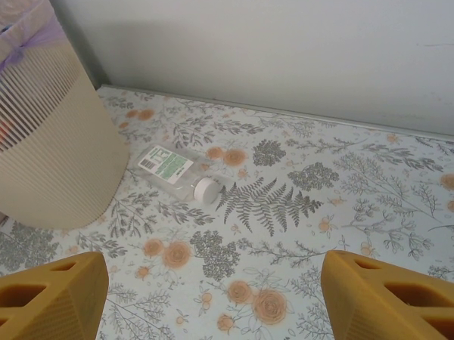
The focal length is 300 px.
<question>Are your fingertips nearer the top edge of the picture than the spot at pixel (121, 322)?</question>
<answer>Yes.</answer>
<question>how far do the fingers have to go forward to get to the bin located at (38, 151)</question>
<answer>11.4 inches.</answer>
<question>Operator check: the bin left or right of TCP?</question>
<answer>Left.</answer>
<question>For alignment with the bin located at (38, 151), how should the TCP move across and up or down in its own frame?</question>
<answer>9.2 inches to the left, 3.8 inches down.</answer>
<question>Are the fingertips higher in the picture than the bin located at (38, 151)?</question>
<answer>No.</answer>
